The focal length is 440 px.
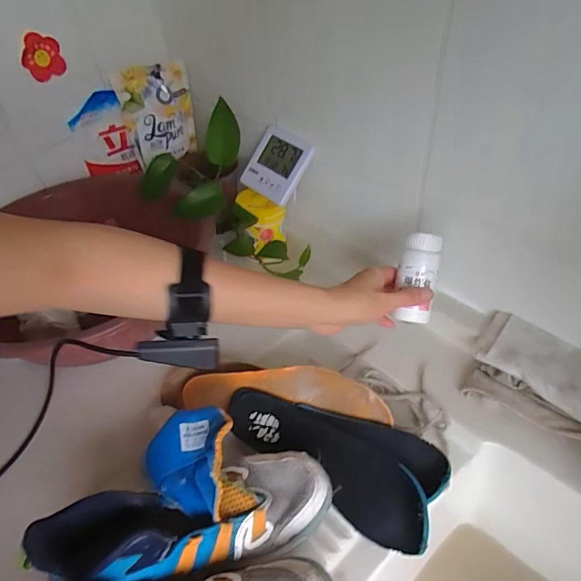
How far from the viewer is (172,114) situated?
778 mm

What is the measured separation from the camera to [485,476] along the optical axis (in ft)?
1.559

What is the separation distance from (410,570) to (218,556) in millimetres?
270

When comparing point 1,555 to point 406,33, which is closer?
point 1,555

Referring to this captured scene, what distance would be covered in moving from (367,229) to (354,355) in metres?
0.225

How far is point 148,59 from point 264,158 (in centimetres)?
22.6

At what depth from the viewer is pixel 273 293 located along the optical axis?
394mm

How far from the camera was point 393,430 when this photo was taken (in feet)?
1.430

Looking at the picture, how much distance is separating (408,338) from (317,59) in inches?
14.64

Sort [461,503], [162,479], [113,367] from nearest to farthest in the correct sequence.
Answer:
[162,479], [461,503], [113,367]

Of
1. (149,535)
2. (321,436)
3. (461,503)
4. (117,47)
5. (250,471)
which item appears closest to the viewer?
(149,535)

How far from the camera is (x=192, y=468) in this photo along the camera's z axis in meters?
0.385

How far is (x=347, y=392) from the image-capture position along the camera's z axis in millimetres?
464

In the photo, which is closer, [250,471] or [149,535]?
[149,535]

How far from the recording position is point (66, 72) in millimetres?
724

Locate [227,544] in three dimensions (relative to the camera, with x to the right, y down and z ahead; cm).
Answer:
(-5.1, 21.1, 35.2)

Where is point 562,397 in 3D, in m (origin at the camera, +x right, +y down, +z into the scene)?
(0.294, 0.117, 0.467)

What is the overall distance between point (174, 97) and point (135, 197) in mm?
194

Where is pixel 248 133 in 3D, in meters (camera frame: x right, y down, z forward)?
(-0.069, -0.260, 0.766)

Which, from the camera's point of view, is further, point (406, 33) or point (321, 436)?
point (406, 33)

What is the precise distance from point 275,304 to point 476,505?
0.346 meters

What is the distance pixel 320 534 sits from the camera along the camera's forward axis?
1.339ft

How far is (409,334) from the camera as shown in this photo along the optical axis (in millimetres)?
560
